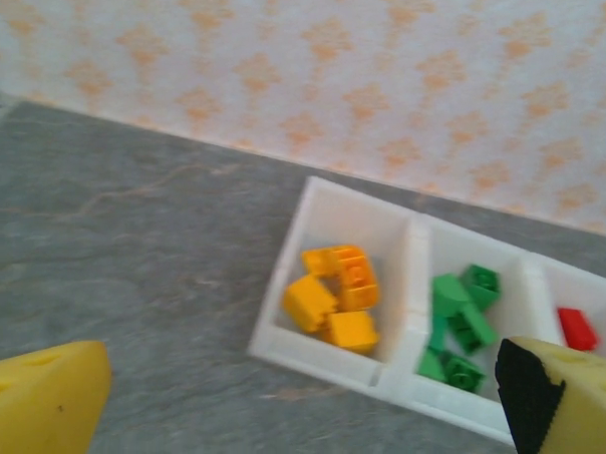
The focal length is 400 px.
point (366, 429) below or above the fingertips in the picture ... Below.
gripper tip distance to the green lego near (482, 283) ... 0.377 m.
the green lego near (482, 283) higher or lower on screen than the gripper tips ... Higher.
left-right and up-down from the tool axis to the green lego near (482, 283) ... Right: 0.192 m / down: 0.173 m.
